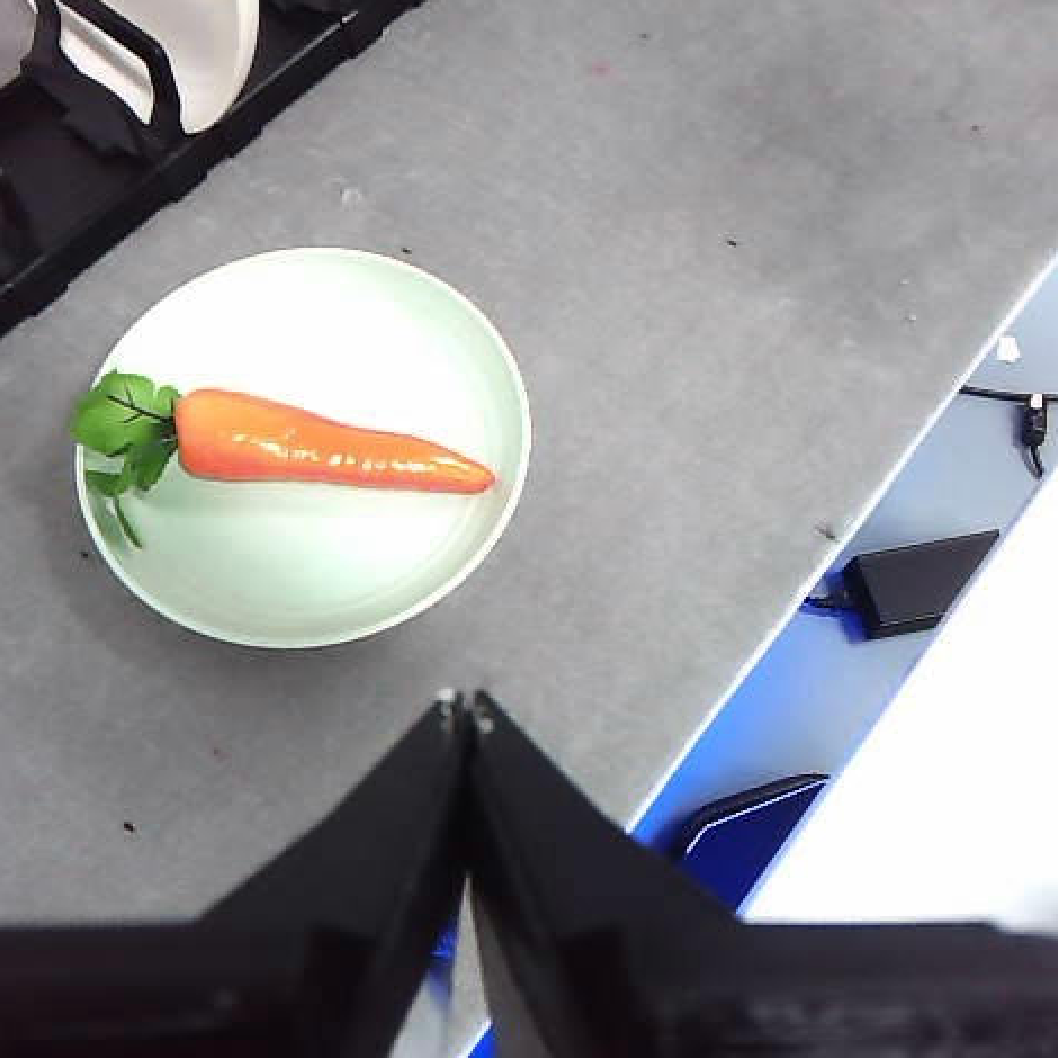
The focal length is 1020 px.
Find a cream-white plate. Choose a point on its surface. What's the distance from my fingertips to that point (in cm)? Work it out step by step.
Where the fingertips would meet: pixel (464, 725), depth ≈ 13.3 cm
Cream-white plate: pixel (336, 332), depth ≈ 49.4 cm
Forward = object depth - fingertip depth = 49.4 - 13.3 = 36.1 cm
Right of the fingertips ≈ -6.2 cm
Down from the fingertips ≈ -11.8 cm
Straight-line distance = √(forward² + right² + down²) = √(36.1² + (-6.2)² + (-11.8)²) = 38.5 cm
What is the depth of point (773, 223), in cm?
52.6
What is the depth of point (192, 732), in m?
0.427
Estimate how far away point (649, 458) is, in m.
0.473
